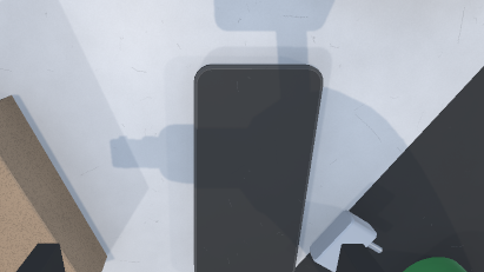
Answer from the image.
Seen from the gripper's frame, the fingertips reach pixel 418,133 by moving 5.4 in to the right, 0.4 in up and 4.7 in forward.
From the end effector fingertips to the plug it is 5.9 in.
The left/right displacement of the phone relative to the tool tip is 1.3 in to the right.
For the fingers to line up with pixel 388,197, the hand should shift 5.1 in to the right.
